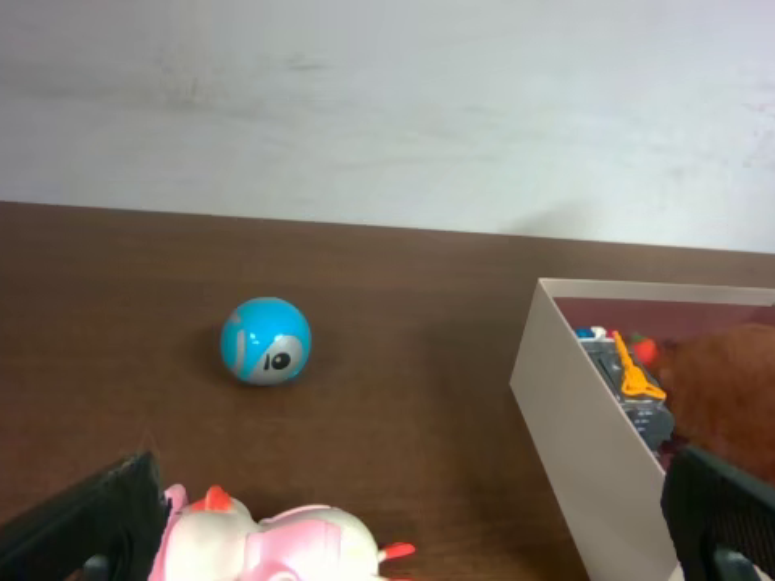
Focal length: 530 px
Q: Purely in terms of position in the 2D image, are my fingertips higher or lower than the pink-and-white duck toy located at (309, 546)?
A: The fingertips are higher in the 2D image.
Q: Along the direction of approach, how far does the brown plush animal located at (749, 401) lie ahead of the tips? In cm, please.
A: Close to 18.5cm.
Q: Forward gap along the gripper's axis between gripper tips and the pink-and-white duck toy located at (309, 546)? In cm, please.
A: Still 7.2cm.
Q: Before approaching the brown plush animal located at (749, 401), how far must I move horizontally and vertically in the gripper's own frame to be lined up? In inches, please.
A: Shift 7.9in to the right and 5.0in down.
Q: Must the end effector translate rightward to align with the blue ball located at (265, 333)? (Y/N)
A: N.
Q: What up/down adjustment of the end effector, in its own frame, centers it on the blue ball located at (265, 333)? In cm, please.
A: It's 9.7cm down.
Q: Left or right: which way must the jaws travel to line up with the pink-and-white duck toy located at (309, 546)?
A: left
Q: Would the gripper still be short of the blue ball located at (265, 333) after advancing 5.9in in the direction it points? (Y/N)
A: Y.
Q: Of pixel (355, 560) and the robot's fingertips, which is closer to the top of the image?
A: The robot's fingertips are closer to the top edge than pixel (355, 560).
